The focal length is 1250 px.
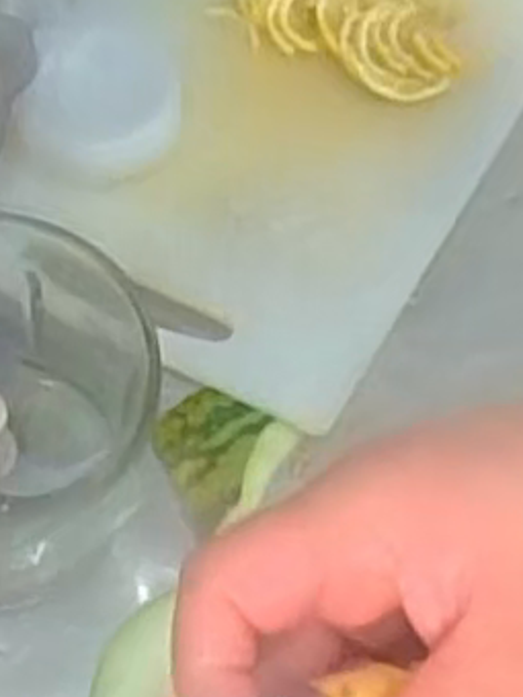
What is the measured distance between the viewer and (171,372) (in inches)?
26.79

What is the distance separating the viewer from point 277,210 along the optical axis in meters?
0.717

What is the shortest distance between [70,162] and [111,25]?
0.316ft

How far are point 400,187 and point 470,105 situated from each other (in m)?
0.077

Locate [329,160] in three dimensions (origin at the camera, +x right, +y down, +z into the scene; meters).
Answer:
(0.036, -0.103, 0.738)

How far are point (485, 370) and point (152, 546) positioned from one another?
0.724 feet

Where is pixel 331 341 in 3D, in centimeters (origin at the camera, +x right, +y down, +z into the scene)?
(3.6, -0.3, 68.7)

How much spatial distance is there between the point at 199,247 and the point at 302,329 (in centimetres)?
7.4

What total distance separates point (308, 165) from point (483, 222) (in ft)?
0.347

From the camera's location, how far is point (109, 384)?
677 mm

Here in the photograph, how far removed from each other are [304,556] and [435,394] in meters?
0.448

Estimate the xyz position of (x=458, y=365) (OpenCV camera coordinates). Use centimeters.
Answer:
(10.9, 1.1, 72.5)

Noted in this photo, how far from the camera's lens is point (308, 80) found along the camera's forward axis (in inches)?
30.55

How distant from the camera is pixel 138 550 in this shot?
0.625 m

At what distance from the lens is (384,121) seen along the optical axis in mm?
775

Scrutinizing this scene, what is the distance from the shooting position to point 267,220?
714 mm

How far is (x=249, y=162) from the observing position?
28.90 inches

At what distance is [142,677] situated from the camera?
0.571 metres
